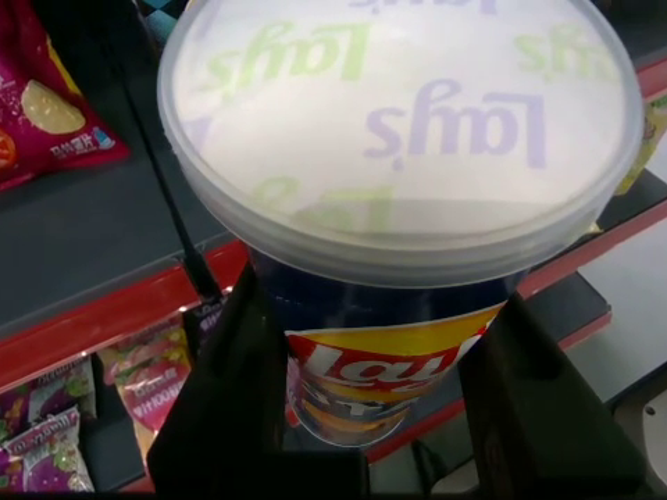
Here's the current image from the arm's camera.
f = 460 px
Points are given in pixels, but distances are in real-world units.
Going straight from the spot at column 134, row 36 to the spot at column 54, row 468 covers 593mm.
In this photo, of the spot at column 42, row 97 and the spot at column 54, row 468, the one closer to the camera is the spot at column 42, row 97.
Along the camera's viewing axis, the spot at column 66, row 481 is 630mm out.
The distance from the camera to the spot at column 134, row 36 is 514mm.
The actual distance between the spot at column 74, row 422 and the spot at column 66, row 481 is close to 78mm.
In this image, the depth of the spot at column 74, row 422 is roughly 665mm.
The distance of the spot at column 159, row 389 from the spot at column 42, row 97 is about 448mm.
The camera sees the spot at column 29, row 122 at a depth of 396mm.
